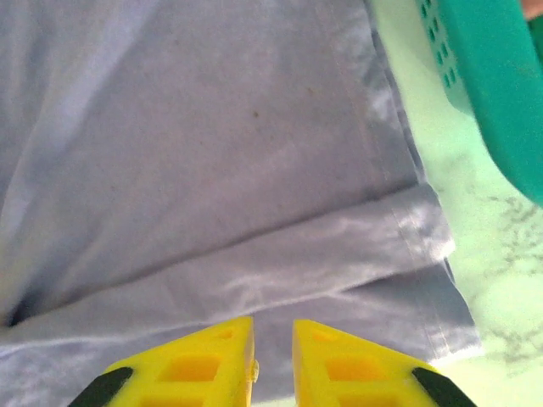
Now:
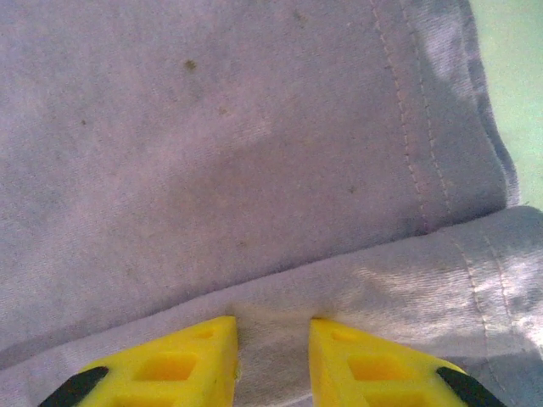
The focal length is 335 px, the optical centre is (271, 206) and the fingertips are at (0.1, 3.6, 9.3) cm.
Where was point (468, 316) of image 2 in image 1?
[397, 242]
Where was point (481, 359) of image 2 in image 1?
[411, 270]
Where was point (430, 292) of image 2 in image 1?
[377, 228]
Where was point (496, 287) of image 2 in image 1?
[409, 223]
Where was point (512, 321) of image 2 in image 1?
[421, 242]
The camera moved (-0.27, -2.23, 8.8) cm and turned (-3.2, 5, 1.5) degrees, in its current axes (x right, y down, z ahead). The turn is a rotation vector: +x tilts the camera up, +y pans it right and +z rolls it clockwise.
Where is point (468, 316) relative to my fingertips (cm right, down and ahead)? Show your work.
Same point in image 1: (397, 242)
Lens distortion: small
Without the rotation = (397, 242) rotated by (3.2, -5, -1.5) degrees = (365, 220)
Parallax in x = 365 - 468 = -103 px
Pixels from centre = 365 - 271 = 94 px
Depth = (focal length · move right - pixels from centre · move ahead) / parallax = (335 · (-0.27) - 94 · 8.8) / (-103) = (-90.45 - 827.2) / (-103) = -917.65 / (-103) = 8.9 cm
Right of the camera = (x - centre x) · depth / focal length = (468 - 271) · 8.9 / 335 = 5.2 cm
Down from the camera = (y - centre y) · depth / focal length = (316 - 206) · 8.9 / 335 = 2.9 cm
From the fingertips = (right, down, depth) - fingertips = (5.2, 2.9, 8.9) - (0.1, 3.6, 9.3) = (5.1, -0.7, -0.4) cm
Would closing now pinch that exact spot? no
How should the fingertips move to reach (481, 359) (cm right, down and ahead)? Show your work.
Same point in image 1: (411, 270)
Lens distortion: small
Without the rotation = (411, 270) rotated by (3.2, -5, -1.5) degrees = (378, 246)
Parallax in y = 246 - 359 = -113 px
Pixels from centre = 246 - 206 = 40 px
Depth = (focal length · move down - pixels from centre · move ahead) / parallax = (335 · (-2.23) - 40 · 8.8) / (-113) = (-747.05 - 352) / (-113) = -1099.05 / (-113) = 9.7 cm
Right of the camera = (x - centre x) · depth / focal length = (481 - 271) · 9.7 / 335 = 6.1 cm
Down from the camera = (y - centre y) · depth / focal length = (359 - 206) · 9.7 / 335 = 4.4 cm
From the fingertips = (right, down, depth) - fingertips = (6.1, 4.4, 9.7) - (0.1, 3.6, 9.3) = (6.0, 0.8, 0.4) cm
Would closing now pinch that exact spot? no
